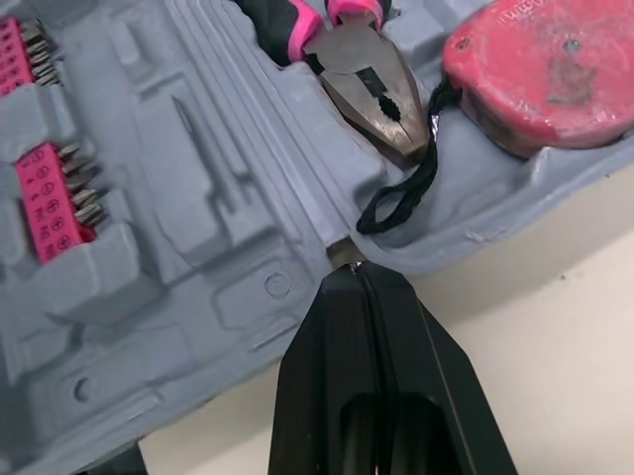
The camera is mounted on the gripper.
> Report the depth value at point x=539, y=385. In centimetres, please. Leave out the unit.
10
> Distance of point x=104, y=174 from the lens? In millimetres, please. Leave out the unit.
139
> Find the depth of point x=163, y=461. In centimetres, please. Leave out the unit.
11
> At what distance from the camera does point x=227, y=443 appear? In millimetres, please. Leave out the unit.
112
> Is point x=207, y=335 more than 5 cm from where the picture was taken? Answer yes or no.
Yes.
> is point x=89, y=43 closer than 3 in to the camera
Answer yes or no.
No.
